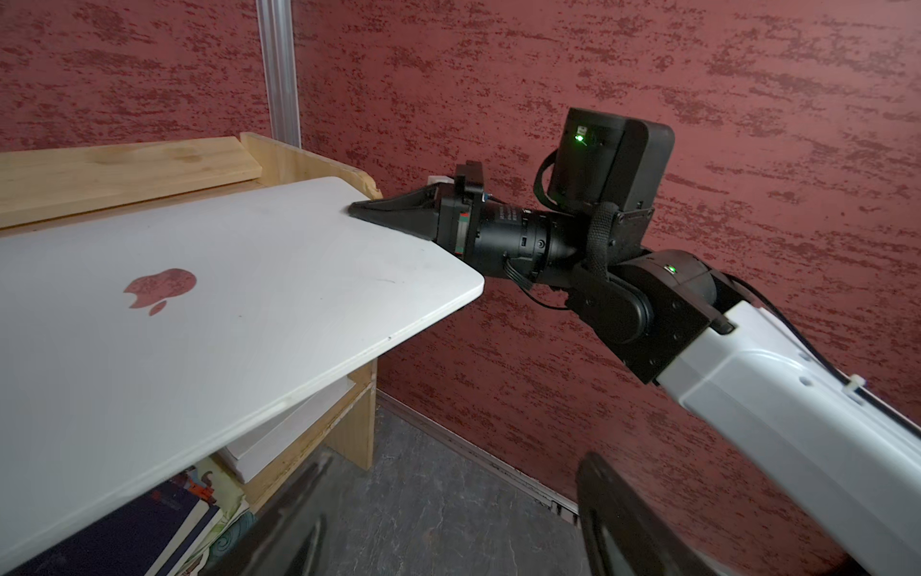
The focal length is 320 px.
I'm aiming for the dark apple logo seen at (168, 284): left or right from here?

left

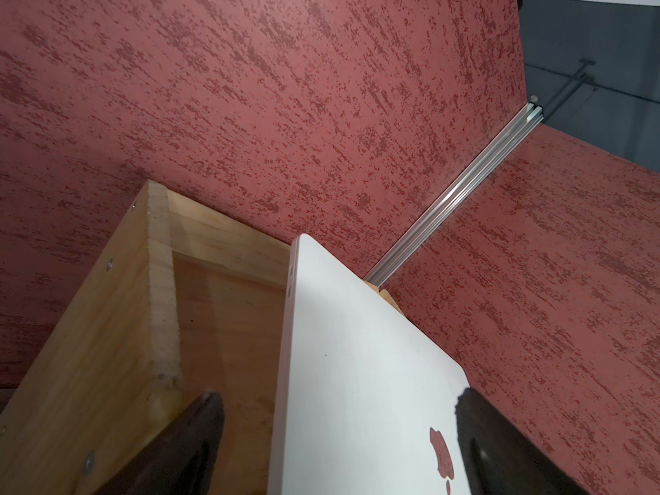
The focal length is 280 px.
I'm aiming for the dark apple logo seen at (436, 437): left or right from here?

right

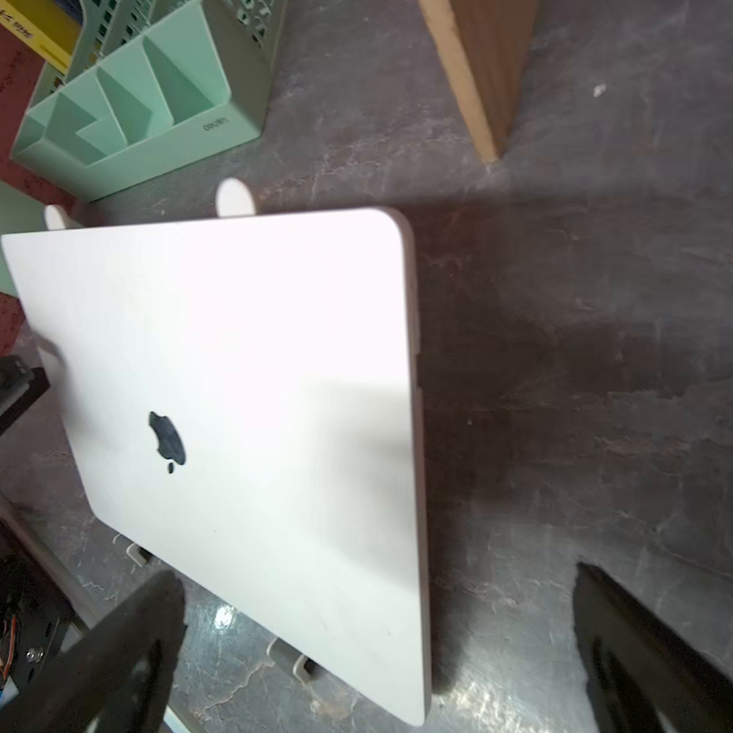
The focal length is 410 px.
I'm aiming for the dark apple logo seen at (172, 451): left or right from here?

left

